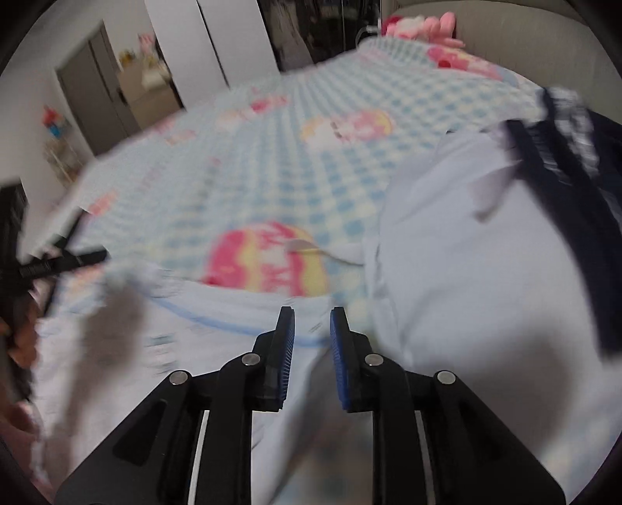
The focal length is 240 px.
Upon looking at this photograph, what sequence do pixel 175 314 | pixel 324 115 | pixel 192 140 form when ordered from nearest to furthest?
pixel 175 314
pixel 324 115
pixel 192 140

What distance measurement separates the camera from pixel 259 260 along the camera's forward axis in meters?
0.210

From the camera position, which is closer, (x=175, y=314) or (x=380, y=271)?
(x=380, y=271)

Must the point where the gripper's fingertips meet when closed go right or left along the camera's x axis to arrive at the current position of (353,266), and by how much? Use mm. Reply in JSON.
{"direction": "right", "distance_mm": 34}

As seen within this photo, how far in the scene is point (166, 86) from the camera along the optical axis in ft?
4.227

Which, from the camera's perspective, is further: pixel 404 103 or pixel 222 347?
pixel 404 103

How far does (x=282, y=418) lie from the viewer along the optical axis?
122 millimetres

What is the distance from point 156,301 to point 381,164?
0.289 meters

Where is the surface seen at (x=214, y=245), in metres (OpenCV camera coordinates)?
(-0.102, -0.009, 0.241)

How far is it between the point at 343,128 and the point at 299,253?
24.5cm

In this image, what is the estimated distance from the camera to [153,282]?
225mm

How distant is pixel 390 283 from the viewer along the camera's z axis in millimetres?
149

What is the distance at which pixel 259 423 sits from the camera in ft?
0.400

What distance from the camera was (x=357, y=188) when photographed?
0.794 ft

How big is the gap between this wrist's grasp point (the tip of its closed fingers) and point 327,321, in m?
0.037

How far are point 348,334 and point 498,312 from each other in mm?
75

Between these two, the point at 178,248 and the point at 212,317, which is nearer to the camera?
the point at 212,317

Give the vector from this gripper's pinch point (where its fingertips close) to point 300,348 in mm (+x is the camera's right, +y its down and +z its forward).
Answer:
(-7, 27, 23)

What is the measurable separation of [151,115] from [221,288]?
2.147 meters

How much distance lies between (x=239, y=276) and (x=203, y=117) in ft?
2.394

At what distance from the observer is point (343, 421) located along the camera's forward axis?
0.117 metres

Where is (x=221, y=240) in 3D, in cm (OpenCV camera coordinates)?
(-9.3, -1.5, 24.1)

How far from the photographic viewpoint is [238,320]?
0.177m

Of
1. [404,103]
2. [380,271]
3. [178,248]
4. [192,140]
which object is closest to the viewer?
[380,271]

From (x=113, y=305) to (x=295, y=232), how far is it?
0.246 m

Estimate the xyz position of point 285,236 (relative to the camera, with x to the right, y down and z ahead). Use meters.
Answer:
(-0.023, -0.017, 0.224)

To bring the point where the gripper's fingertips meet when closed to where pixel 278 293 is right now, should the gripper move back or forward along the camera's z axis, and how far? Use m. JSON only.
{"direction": "forward", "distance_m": 0.057}
